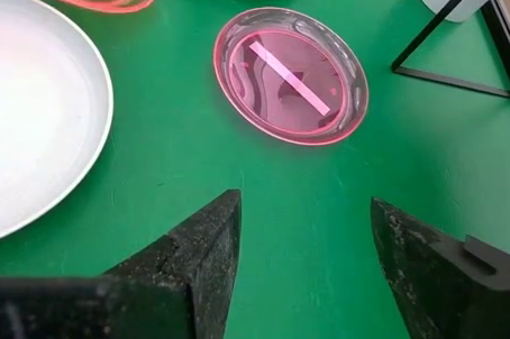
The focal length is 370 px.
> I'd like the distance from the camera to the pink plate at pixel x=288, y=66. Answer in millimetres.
353 mm
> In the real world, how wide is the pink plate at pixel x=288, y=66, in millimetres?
153 mm
